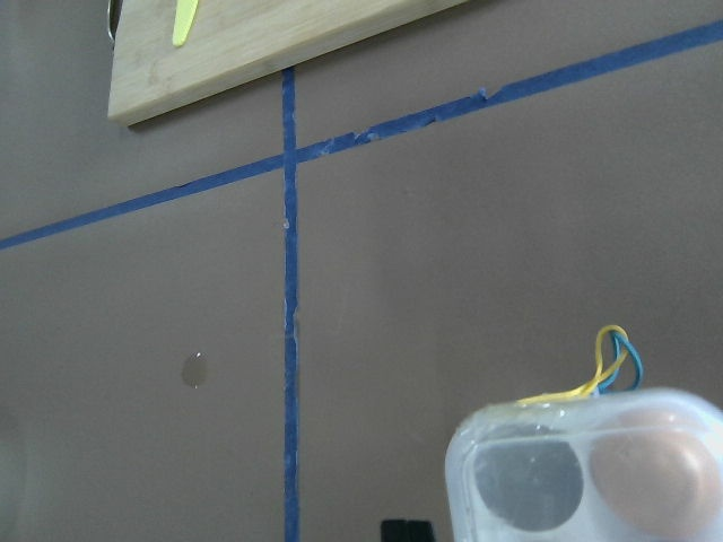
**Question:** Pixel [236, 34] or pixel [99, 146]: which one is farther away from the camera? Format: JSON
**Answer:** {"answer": "pixel [99, 146]"}

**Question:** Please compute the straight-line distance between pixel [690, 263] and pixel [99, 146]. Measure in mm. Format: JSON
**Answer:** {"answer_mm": 434}

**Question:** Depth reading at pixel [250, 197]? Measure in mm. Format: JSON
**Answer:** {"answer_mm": 352}

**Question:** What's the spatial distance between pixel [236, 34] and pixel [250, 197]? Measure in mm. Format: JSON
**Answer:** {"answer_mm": 114}

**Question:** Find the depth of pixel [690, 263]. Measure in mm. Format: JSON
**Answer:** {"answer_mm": 228}

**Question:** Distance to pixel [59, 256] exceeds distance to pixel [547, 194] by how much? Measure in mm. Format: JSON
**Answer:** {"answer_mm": 179}

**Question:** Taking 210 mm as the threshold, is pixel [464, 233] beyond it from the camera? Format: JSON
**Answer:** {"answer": true}

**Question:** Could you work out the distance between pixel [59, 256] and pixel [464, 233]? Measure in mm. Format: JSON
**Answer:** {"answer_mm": 350}

